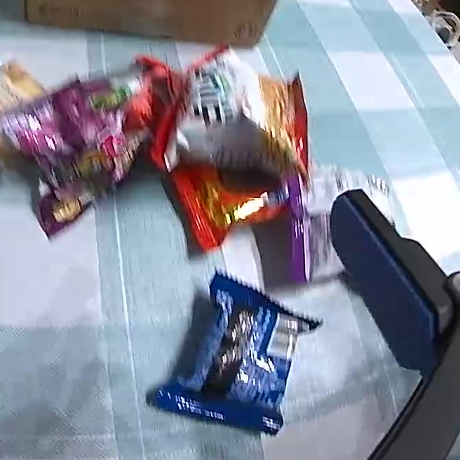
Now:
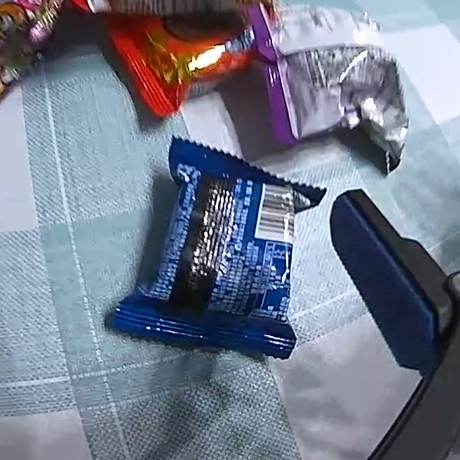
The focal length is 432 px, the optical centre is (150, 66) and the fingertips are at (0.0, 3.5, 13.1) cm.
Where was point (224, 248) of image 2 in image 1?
[243, 358]
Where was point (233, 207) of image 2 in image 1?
[254, 329]
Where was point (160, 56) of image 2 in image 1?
[212, 201]
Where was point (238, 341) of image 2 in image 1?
[243, 421]
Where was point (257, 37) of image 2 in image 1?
[291, 195]
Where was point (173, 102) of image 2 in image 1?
[218, 240]
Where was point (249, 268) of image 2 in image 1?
[259, 373]
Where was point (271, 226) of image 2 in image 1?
[279, 345]
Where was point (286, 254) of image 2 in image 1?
[286, 367]
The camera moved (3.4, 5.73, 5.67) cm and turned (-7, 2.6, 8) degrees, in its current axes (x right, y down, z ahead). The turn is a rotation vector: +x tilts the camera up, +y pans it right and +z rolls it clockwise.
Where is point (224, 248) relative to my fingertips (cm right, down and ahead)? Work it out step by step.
Match in image 1: (243, 358)
Lens distortion: too large to triangulate
Estimated depth ≈ 16.2 cm
Right of the camera ≈ 3.0 cm
Down from the camera ≈ 7.4 cm
Offset = (right, down, depth) − fingertips = (3.0, 7.4, 16.2) − (0.0, 3.5, 13.1) = (3.0, 3.9, 3.1) cm
Is that point where the fingertips would close? no
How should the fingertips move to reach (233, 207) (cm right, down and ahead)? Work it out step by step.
Match in image 1: (254, 329)
Lens distortion: too large to triangulate
Estimated depth ≈ 17.4 cm
Right of the camera ≈ 3.6 cm
Down from the camera ≈ 6.0 cm
Offset = (right, down, depth) − fingertips = (3.6, 6.0, 17.4) − (0.0, 3.5, 13.1) = (3.6, 2.5, 4.3) cm
Is that point where the fingertips would close? no
